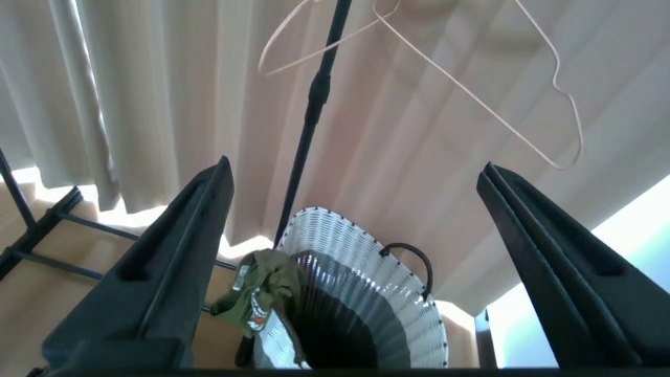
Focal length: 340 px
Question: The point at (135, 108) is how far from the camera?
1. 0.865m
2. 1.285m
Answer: 1. 0.865m

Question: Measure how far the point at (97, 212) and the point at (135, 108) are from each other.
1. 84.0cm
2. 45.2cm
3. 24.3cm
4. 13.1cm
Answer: 2. 45.2cm

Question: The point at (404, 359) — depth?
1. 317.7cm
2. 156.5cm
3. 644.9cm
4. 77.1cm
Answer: 4. 77.1cm

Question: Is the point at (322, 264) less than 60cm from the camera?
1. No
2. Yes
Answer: 1. No

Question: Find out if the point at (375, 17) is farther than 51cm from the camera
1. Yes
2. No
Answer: 1. Yes

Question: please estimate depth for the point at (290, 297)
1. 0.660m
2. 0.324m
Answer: 1. 0.660m

